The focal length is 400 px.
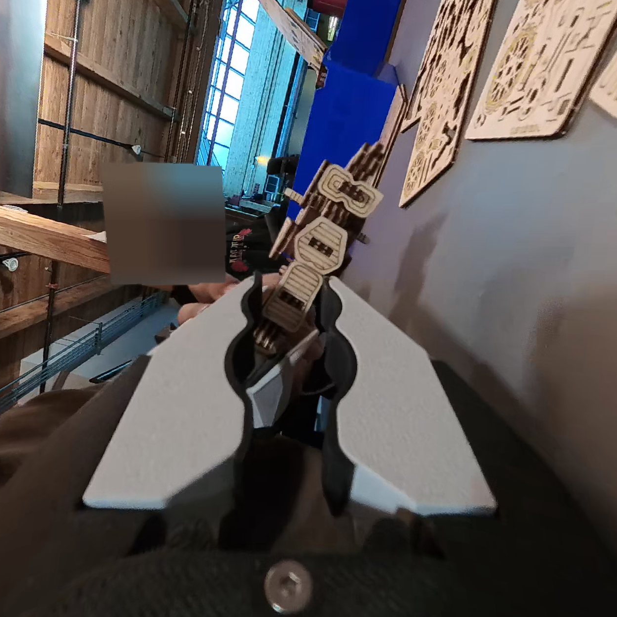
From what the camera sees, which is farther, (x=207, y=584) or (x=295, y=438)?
(x=295, y=438)

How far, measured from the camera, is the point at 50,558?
5.4 centimetres

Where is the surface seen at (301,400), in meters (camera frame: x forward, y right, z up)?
(0.408, -0.009, -0.095)

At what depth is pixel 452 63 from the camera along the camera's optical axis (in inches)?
10.78

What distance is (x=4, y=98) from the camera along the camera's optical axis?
2.153 meters

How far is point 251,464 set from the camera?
13.26 inches

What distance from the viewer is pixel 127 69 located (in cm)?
465.4

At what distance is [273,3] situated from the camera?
3.881 ft

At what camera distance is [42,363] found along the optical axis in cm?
402.1

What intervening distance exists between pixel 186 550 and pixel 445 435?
0.160ft

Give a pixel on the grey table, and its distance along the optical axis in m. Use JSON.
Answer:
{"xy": [587, 249], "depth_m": 0.102}

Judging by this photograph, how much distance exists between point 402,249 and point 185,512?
244 millimetres

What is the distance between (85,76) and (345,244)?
5.065 meters

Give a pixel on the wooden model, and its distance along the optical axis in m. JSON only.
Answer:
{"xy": [318, 245], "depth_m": 0.154}

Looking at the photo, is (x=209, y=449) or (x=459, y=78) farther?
(x=459, y=78)

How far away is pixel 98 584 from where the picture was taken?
0.049 metres

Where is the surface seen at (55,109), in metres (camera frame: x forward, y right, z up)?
(3.655, -2.391, 1.879)

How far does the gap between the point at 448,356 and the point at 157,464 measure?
0.414 feet

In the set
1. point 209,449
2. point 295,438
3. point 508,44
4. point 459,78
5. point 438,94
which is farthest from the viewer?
point 295,438
